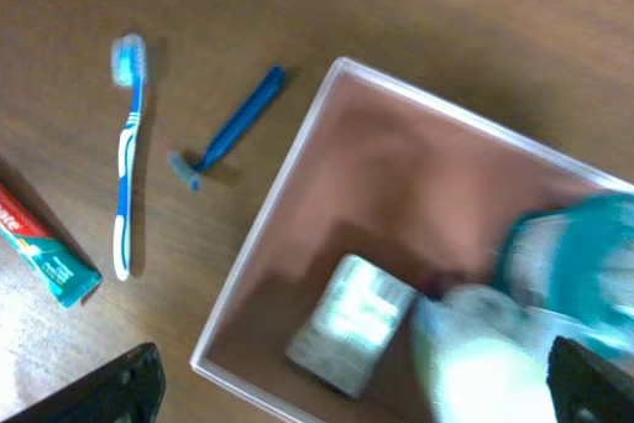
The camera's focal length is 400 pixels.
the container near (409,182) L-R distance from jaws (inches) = 2.0 to the right
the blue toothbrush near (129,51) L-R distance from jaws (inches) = 6.7 to the left
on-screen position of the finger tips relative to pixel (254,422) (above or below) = above
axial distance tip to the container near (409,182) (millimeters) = 222
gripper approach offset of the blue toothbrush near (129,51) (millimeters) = 272
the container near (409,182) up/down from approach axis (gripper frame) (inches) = 1.3 down
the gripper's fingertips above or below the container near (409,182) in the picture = below
